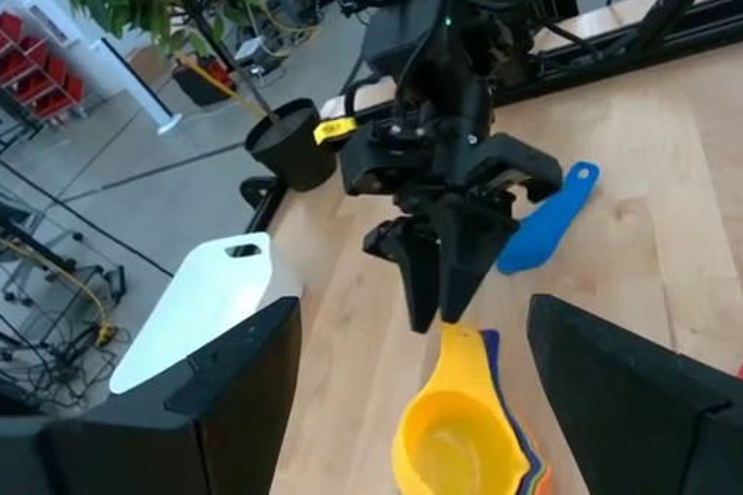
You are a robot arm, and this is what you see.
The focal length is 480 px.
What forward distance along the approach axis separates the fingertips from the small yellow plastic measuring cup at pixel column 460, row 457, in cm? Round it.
14 centimeters or so.

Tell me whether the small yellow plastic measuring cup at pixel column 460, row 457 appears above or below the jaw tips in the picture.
In the picture, the small yellow plastic measuring cup at pixel column 460, row 457 is below the jaw tips.

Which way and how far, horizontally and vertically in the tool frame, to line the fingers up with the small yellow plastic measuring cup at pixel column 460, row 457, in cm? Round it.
Shift 4 centimeters right and 18 centimeters down.

